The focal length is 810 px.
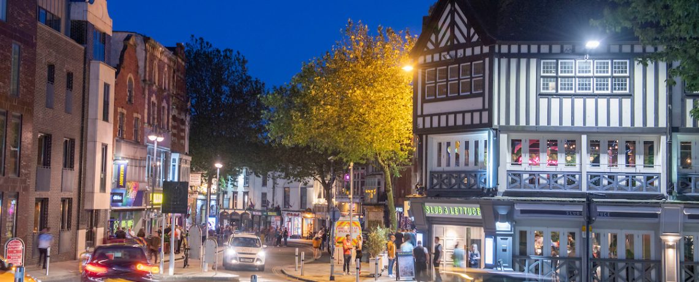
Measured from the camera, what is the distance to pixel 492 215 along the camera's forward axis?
29797mm

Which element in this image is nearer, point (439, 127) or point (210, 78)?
point (439, 127)

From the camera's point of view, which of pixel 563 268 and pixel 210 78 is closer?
pixel 563 268

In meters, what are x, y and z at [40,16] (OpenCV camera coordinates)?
(-13.37, -5.38, 34.94)

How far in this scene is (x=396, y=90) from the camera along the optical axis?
3766cm

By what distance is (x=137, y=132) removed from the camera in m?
47.0

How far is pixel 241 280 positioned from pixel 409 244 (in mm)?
6074

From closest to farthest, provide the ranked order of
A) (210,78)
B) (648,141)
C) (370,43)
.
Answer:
(648,141) < (370,43) < (210,78)

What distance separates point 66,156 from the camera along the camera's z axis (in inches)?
1475

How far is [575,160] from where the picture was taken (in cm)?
3014

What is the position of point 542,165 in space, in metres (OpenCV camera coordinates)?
(7.23, 0.93, 30.27)

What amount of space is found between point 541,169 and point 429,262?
5.89 metres

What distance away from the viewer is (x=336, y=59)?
128ft

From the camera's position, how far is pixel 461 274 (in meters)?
18.4

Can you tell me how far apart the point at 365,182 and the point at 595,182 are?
48296mm

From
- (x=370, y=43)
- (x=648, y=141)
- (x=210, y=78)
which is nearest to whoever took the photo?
(x=648, y=141)

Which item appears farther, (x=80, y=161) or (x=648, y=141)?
(x=80, y=161)

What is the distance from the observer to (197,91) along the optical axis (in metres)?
69.7

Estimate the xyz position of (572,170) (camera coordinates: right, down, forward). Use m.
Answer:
(8.28, 1.08, 29.97)

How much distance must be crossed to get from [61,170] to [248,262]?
9.61m

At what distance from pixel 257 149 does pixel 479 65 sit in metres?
41.4

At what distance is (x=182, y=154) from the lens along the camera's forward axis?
187ft

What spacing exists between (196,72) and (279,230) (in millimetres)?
15466
